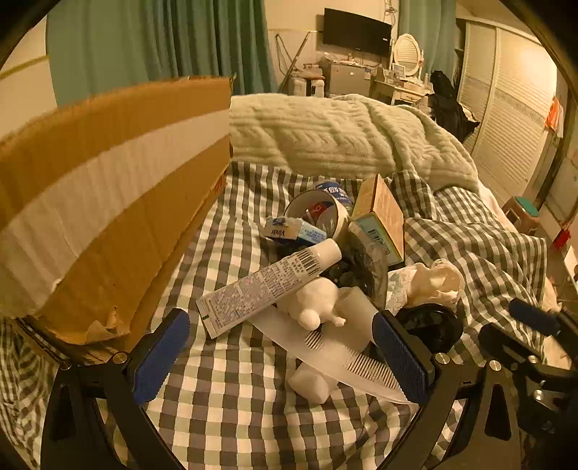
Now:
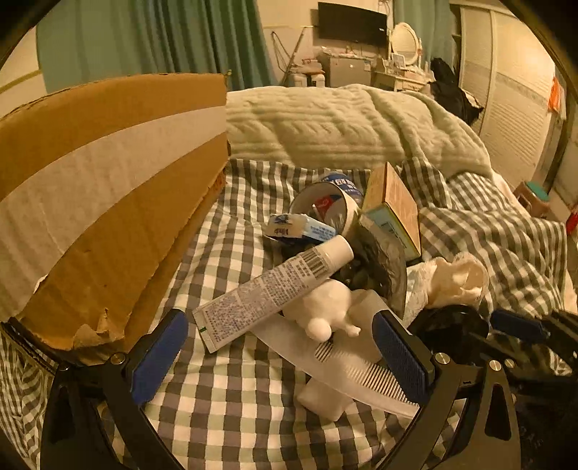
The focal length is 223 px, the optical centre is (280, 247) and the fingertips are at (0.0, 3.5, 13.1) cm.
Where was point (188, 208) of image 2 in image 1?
[191, 211]
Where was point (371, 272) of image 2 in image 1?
[357, 274]
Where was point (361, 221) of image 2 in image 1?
[350, 227]
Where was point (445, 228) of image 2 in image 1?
[428, 237]
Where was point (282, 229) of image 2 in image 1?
[279, 230]
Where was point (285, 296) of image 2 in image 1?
[281, 289]
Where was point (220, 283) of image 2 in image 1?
[222, 276]
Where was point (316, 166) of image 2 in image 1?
[312, 173]
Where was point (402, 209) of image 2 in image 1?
[388, 218]
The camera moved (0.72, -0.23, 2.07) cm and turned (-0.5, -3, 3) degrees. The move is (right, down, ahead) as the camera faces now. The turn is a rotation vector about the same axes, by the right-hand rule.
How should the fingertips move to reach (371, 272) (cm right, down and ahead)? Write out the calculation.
Same point in image 1: (357, 274)
Lens distortion: small
Without the rotation = (357, 274) rotated by (0.5, 3, -3) degrees = (372, 268)
Parallax in y = 268 − 272 = -4 px, too small to triangulate
Depth ≈ 16.6 cm
Right of the camera ≈ 7.2 cm
Down from the camera ≈ 2.0 cm
Offset = (right, down, depth) − fingertips = (7.2, 2.0, 16.6) − (0.0, 3.5, 13.1) = (7.2, -1.5, 3.5) cm
If I closed now, would that point be between the fingertips? no
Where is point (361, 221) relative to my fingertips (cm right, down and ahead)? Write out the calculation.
Same point in image 1: (350, 227)
Lens distortion: small
Without the rotation = (350, 227) rotated by (0.5, 3, -3) degrees = (362, 221)
Parallax in x = 362 − 361 = 1 px, too small to triangulate
Depth ≈ 18.9 cm
Right of the camera ≈ 7.3 cm
Down from the camera ≈ -2.3 cm
Offset = (right, down, depth) − fingertips = (7.3, -2.3, 18.9) − (0.0, 3.5, 13.1) = (7.3, -5.8, 5.8) cm
If I closed now, would that point be between the fingertips? no
